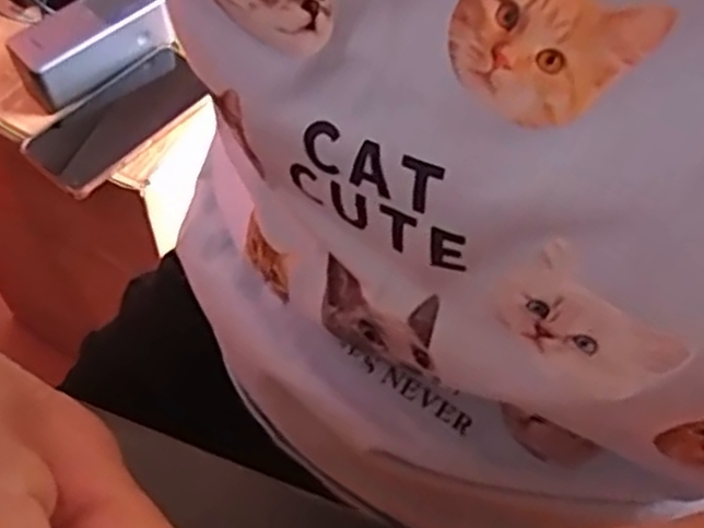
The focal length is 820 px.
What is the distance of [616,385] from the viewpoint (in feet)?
0.769

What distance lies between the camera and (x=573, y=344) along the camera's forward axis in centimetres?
23.4

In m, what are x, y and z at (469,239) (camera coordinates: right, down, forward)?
(0.031, -0.006, 0.228)

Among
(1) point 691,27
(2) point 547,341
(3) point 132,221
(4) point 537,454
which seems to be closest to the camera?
(1) point 691,27

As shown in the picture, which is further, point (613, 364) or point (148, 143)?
point (148, 143)

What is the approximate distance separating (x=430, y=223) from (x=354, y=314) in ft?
0.212

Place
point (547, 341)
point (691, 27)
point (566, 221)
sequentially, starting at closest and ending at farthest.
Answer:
point (691, 27)
point (566, 221)
point (547, 341)

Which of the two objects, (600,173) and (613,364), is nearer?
(600,173)

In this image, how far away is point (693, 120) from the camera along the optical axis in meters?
0.186

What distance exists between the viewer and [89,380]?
1.566ft

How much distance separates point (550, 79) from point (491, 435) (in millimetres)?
164

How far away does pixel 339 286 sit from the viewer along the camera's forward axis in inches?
11.42

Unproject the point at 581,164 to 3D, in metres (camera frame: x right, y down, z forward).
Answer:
(0.054, -0.023, 0.201)

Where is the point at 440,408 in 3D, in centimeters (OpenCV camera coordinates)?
(3.3, 5.7, 32.2)

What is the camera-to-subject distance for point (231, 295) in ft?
1.254

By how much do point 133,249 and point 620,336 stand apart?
2.048ft

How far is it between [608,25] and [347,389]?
187 mm

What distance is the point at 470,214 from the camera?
221mm

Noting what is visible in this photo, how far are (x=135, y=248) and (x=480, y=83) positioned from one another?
2.053ft

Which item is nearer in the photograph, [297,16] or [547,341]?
[297,16]

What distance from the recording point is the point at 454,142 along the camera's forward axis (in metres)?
0.213

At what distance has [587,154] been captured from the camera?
0.200m
